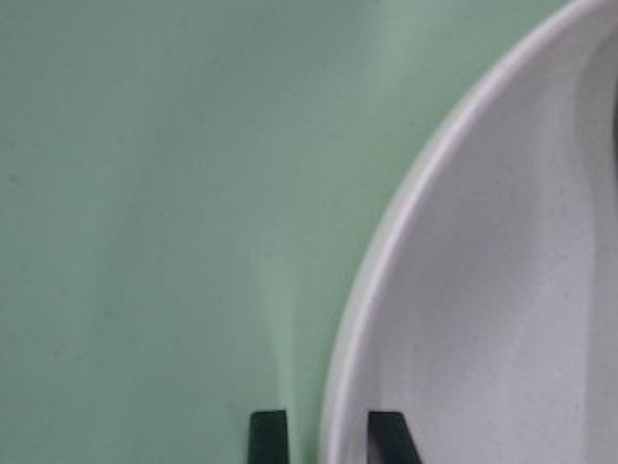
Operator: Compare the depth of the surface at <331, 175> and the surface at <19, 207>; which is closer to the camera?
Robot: That would be the surface at <19, 207>.
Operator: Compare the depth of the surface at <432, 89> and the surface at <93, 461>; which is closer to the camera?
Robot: That would be the surface at <93, 461>.
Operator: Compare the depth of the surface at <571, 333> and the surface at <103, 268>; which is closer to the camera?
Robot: That would be the surface at <103, 268>.
